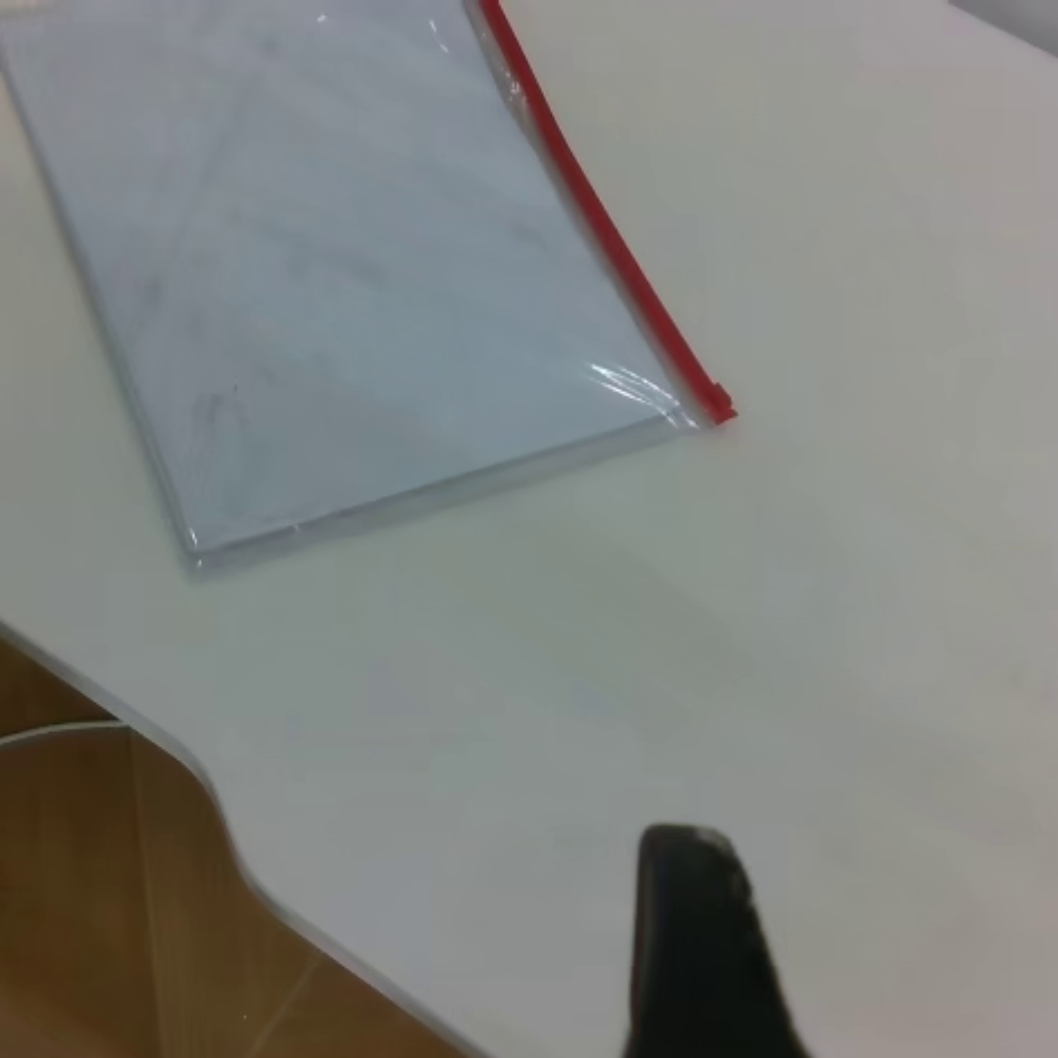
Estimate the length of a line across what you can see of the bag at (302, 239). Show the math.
True size ≈ 23.3 cm
Opposite edges: (99, 317), (563, 141)
Size in the image = √((563 − 99)² + (317 − 141)²) = 496 px
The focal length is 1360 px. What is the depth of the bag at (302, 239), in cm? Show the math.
Depth = focal length × true size / size in the image = 1360 × 23.3 / 496 = 63.9 cm
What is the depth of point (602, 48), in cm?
67.8
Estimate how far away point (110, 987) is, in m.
1.260
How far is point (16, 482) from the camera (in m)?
0.525
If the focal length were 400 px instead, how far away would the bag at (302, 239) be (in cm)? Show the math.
Depth = focal length × true size / size in the image = 400 × 23.3 / 496 = 18.8 cm
